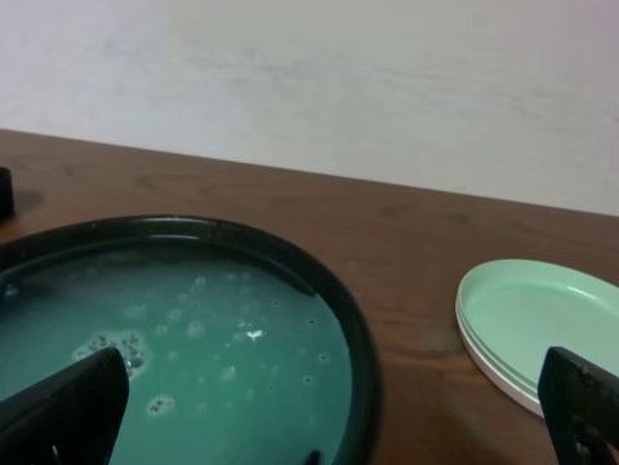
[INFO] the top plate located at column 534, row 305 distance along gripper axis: 25.3 cm
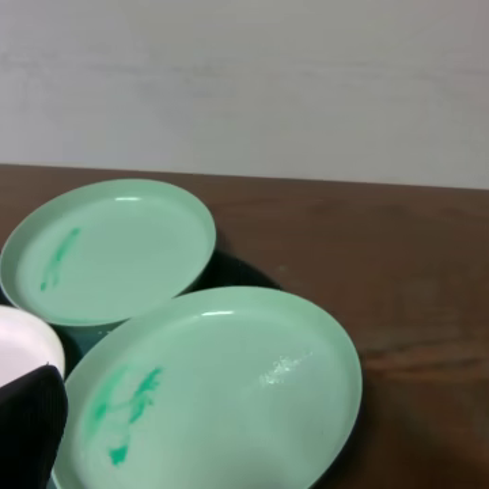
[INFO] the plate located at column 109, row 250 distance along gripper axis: 29.3 cm
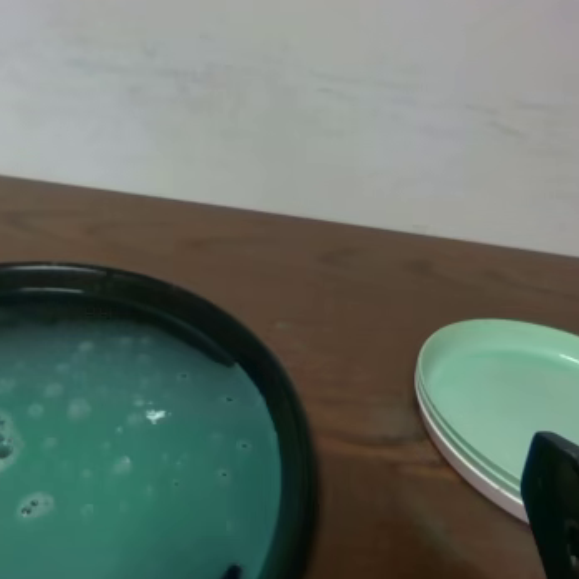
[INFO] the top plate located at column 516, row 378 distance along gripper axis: 25.3 cm
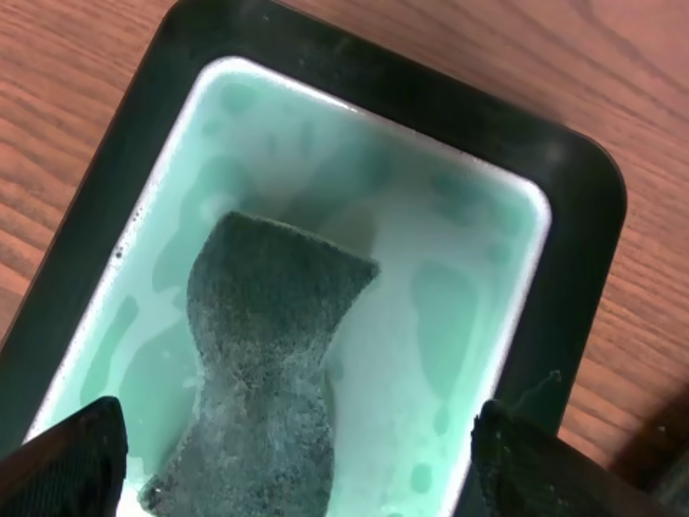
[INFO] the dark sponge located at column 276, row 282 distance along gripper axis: 7.6 cm
